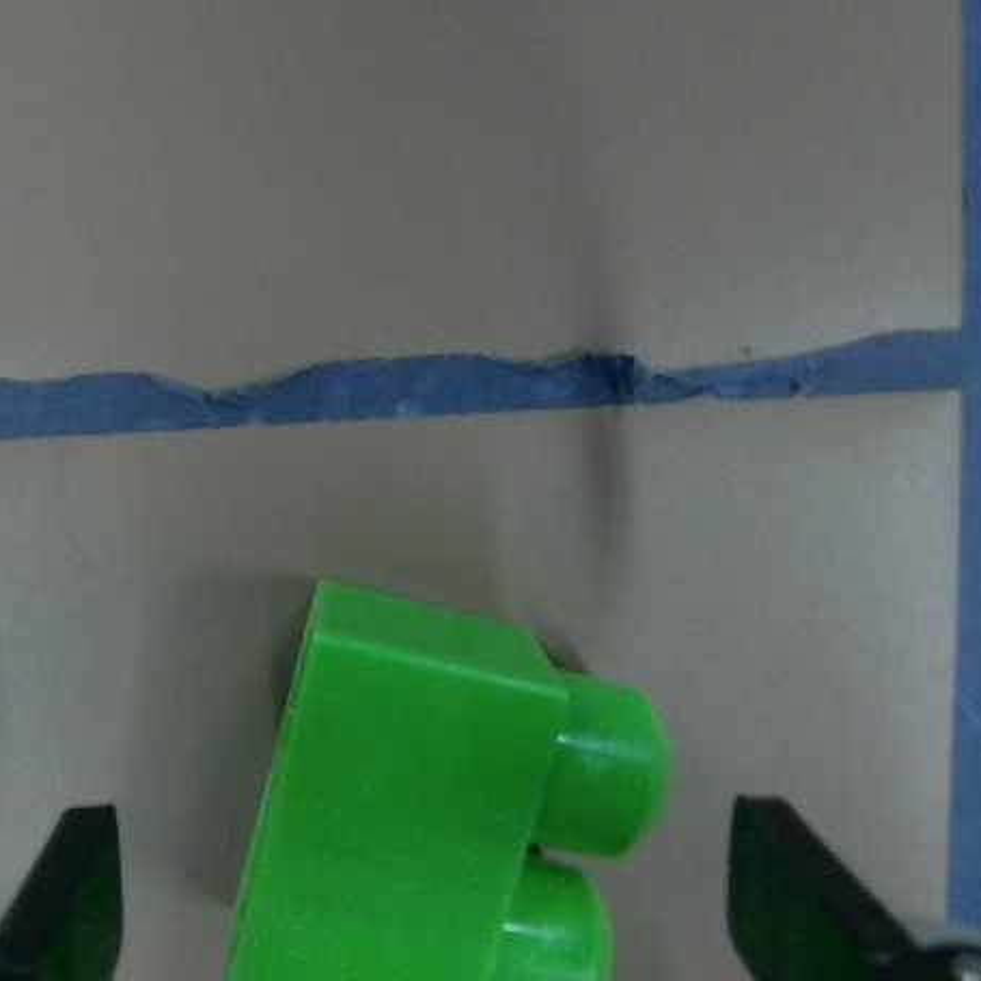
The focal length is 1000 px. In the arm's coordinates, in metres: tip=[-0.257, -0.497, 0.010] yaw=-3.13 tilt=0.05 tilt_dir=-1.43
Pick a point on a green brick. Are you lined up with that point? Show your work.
Green brick: at (408, 807)
Where the gripper would land: (418, 824)
Gap right in the picture ≈ -0.003 m
Gap up in the picture ≈ 0.010 m
Picture right, in the arm's axes = (cos(yaw), sin(yaw)) = (cos(-3.13), sin(-3.13)) = (-1.000, -0.012)
Picture up, in the arm's axes = (-sin(yaw), cos(yaw)) = (0.012, -1.000)
Move = gap right * picture right + gap up * picture up = -0.003 * (-1.000, -0.012) + 0.010 * (0.012, -1.000) = (0.003, -0.010) m
Goal = tip + move = (-0.257, -0.497) + (0.003, -0.010) = (-0.254, -0.507) m
Distance to move = sqrt(0.003^2 + (-0.010)^2) = 0.010 m
Lined up (within 0.02 m)? 0.010 < 0.02, so yes
